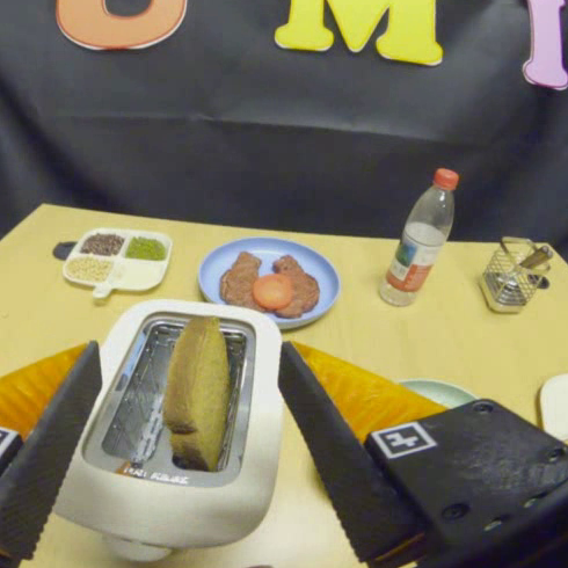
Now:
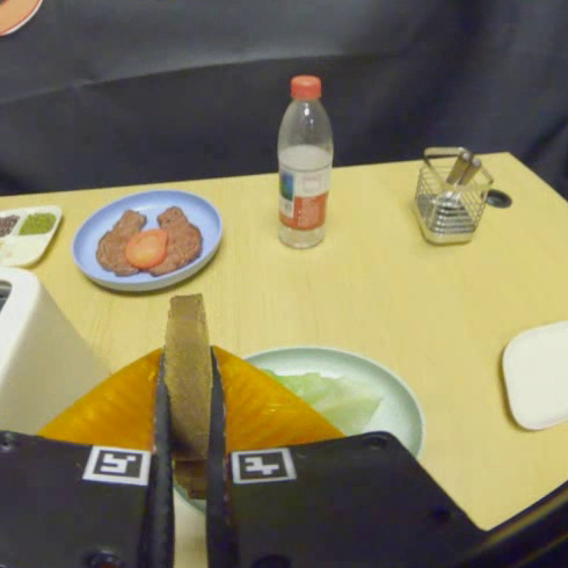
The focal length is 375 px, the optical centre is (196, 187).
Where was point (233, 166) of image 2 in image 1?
[326, 224]
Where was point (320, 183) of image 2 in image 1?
[433, 256]
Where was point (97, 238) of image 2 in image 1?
[218, 274]
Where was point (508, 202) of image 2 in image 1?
[546, 284]
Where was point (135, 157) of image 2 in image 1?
[233, 197]
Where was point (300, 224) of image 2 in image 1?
[407, 286]
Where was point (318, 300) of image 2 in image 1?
[414, 349]
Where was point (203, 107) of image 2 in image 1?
[310, 163]
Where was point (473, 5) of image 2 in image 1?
[547, 107]
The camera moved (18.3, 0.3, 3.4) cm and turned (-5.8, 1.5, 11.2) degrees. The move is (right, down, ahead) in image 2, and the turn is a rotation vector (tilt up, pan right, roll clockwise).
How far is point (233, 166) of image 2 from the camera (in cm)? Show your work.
Same point in image 1: (326, 224)
Lens distortion: too large to triangulate
Estimated depth ≈ 77.9 cm
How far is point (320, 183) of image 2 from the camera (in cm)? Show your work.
Same point in image 1: (433, 256)
Lens distortion: too large to triangulate
Estimated depth ≈ 41.6 cm
